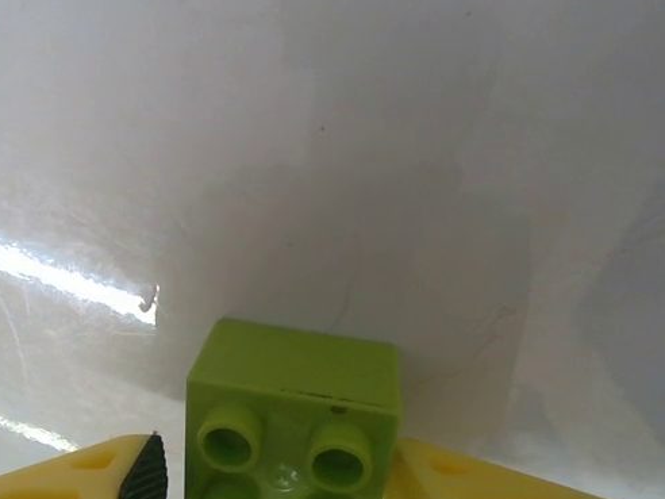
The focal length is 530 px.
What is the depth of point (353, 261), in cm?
8.6
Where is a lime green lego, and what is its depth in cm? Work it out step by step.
Pixel: (292, 411)
Opposite edges: (187, 429), (390, 461)
Span in pixels = √((390 − 187)² + (461 − 429)²) = 206 px
True span ≈ 3.1 cm
Distance = focal length × true span / span in pixels = 530 × 3.1 / 206 = 8.0 cm
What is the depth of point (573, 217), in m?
0.078
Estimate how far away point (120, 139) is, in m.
0.086
